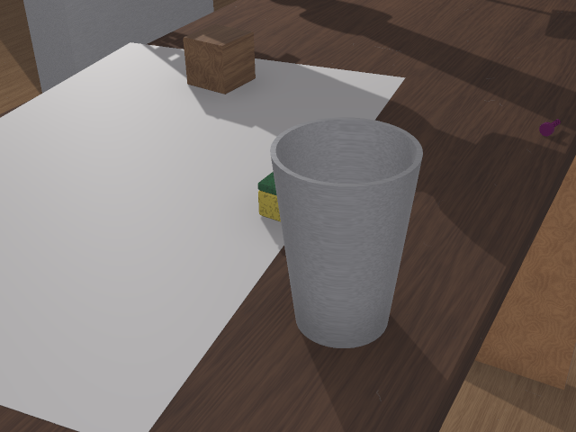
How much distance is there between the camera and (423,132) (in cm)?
67.1

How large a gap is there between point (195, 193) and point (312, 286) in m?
0.205

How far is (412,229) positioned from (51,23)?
2400mm

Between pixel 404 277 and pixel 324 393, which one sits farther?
pixel 404 277

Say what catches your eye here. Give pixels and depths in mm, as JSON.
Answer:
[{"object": "bolt", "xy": [548, 128], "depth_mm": 655}, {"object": "cup", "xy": [344, 222], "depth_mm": 375}]

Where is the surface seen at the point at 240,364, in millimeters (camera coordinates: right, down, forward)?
(-27, 84, 422)

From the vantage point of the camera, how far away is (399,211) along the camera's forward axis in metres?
0.383

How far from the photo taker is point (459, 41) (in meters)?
0.876

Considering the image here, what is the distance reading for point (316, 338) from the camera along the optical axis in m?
0.434

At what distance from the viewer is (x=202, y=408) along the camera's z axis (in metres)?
0.395

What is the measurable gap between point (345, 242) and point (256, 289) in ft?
0.376

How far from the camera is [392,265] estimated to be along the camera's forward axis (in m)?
0.408

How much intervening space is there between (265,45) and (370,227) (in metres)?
0.544

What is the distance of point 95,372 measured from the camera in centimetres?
41.9

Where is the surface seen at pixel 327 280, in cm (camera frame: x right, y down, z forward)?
(2.1, 3.5, 40.1)

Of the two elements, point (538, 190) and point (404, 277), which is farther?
point (538, 190)

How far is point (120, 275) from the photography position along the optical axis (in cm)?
49.5

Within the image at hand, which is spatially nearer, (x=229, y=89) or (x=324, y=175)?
(x=324, y=175)
